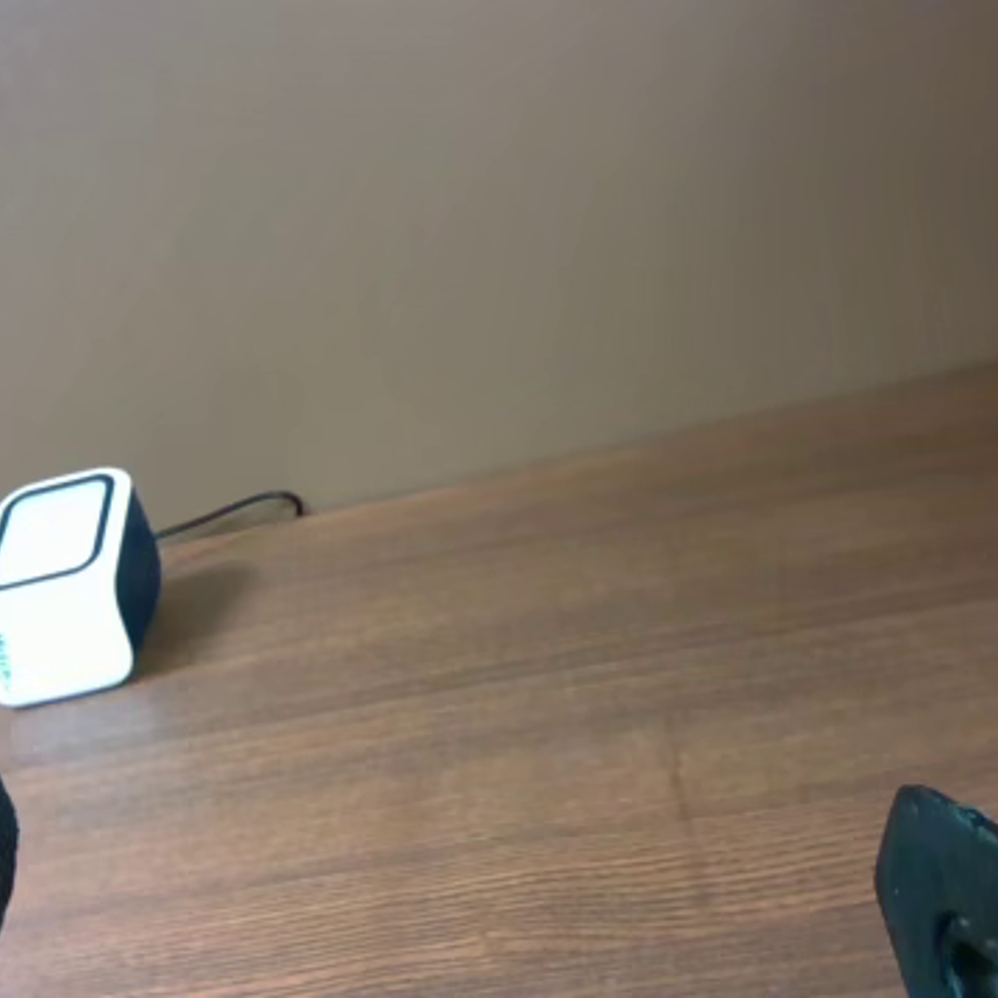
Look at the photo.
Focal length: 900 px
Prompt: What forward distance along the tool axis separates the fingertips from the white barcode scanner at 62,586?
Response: 34.4 cm

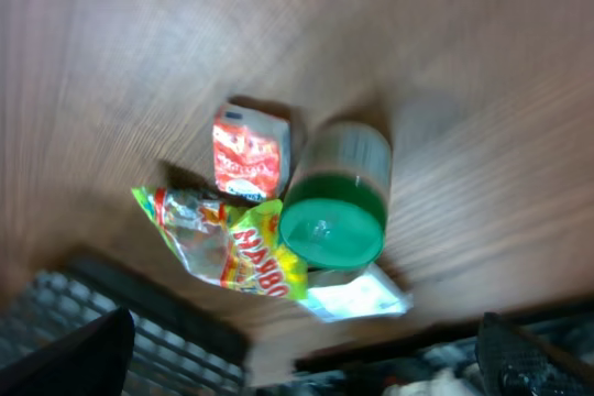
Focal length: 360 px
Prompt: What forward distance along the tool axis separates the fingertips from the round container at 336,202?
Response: 10.5 cm

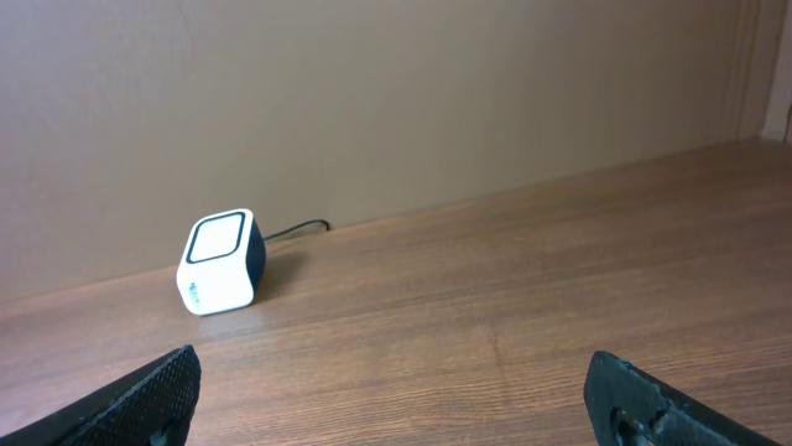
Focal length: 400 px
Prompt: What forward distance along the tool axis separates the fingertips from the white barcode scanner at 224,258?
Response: 35.0 cm

